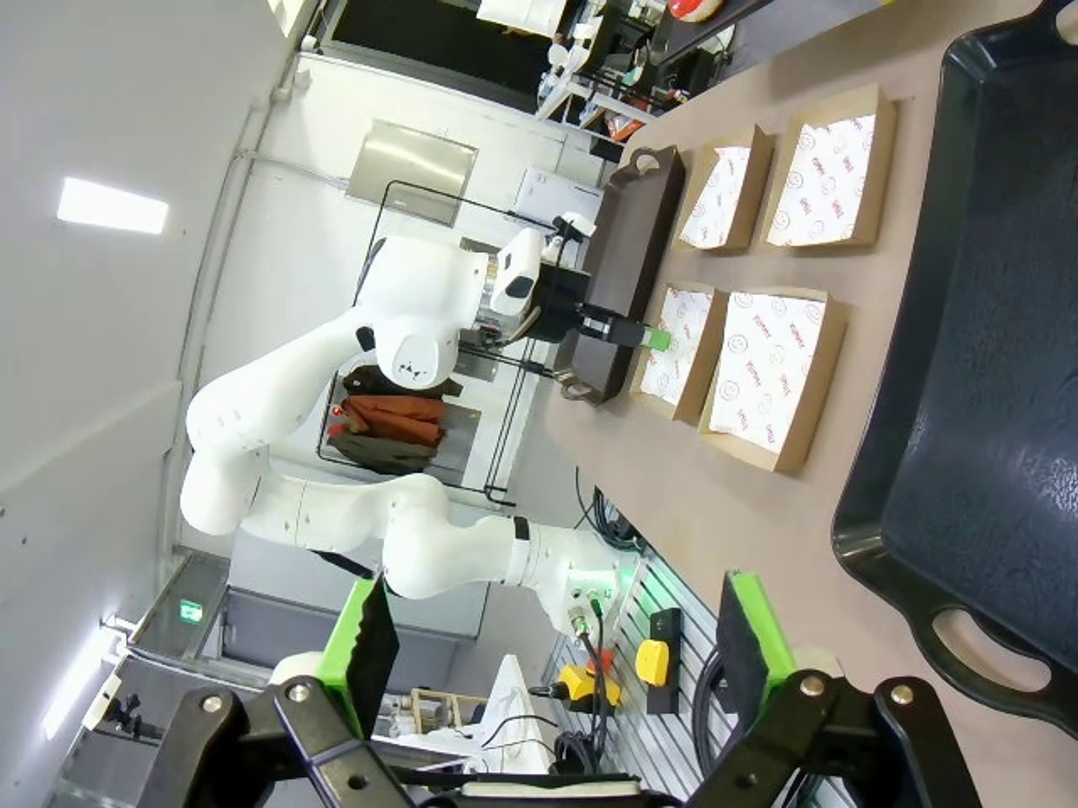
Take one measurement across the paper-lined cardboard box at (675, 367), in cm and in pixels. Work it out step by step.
True span ≈ 15.1 cm
Opposite edges: (662, 415), (699, 285)
Span in the image = √((699 - 662)² + (415 - 285)²) = 135 px
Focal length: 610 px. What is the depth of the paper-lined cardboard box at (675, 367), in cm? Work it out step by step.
Distance = focal length × true span / span in the image = 610 × 15.1 / 135 = 68.2 cm
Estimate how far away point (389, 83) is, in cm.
380.2
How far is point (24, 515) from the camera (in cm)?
187.5
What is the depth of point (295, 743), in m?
0.079
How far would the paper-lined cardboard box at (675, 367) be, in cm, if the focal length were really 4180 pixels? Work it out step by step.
Distance = focal length × true span / span in the image = 4180 × 15.1 / 135 = 467.5 cm
